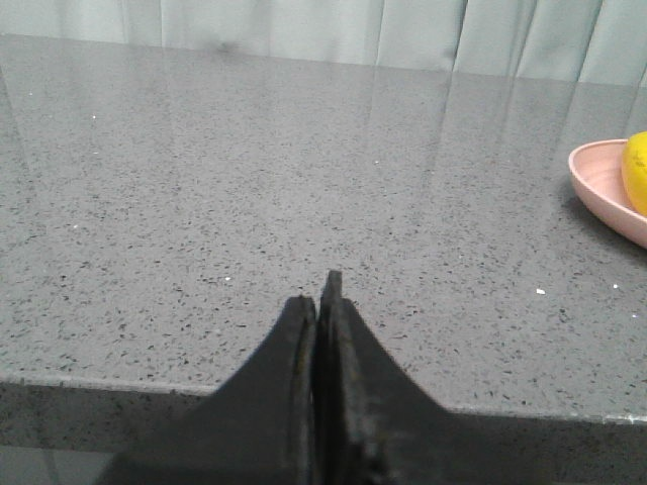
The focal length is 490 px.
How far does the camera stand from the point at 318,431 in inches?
4.06

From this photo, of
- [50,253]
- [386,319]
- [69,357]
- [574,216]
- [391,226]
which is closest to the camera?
[69,357]

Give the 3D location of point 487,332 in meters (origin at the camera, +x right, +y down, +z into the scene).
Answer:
(0.074, 0.051, 0.226)

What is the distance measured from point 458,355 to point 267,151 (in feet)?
0.819

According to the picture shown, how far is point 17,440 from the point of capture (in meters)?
0.191

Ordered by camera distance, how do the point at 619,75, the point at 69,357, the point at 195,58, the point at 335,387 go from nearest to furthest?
the point at 335,387 → the point at 69,357 → the point at 195,58 → the point at 619,75

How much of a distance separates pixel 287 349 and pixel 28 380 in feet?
0.466

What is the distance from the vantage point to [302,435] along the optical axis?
73 mm

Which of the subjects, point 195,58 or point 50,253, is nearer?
point 50,253

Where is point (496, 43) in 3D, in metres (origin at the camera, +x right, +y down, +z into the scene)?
(0.253, -0.258, 0.732)

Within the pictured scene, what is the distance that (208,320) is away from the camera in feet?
0.719

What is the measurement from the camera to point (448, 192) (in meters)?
0.360

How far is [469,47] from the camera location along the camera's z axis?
0.735 metres

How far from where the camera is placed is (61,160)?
1.181 feet

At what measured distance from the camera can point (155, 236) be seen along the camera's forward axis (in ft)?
0.910

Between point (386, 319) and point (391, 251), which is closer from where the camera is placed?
point (386, 319)

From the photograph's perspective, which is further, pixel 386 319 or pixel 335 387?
pixel 386 319

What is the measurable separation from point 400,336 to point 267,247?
0.094m

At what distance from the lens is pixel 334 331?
10.2 centimetres

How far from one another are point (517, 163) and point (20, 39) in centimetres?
71.4

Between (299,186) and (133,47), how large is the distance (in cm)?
51.6

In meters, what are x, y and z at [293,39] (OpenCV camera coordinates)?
(-0.046, -0.268, 0.741)

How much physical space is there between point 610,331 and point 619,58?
0.659 metres
